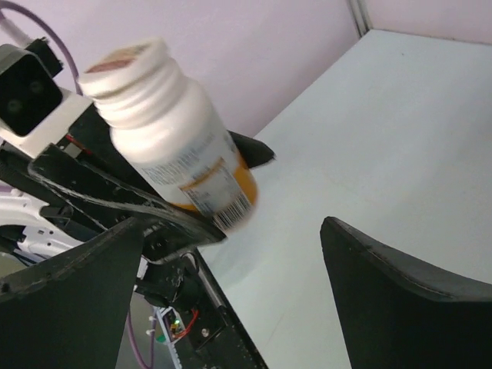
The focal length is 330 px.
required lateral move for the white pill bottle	left
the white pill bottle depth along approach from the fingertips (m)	0.021
